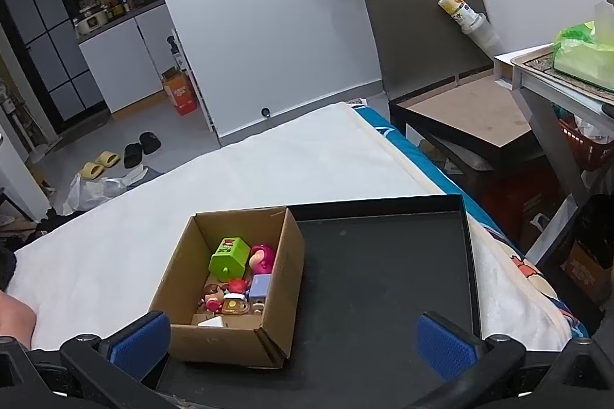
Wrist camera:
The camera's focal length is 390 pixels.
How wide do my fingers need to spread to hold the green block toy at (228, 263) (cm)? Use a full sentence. For the green block toy at (228, 263), the width is 5.0 cm.
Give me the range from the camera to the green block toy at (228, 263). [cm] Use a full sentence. In camera coordinates, the green block toy at (228, 263) has a depth of 53.5 cm.
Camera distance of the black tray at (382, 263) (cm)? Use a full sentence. From where the picture was taken, the black tray at (382, 263) is about 52.0 cm away.
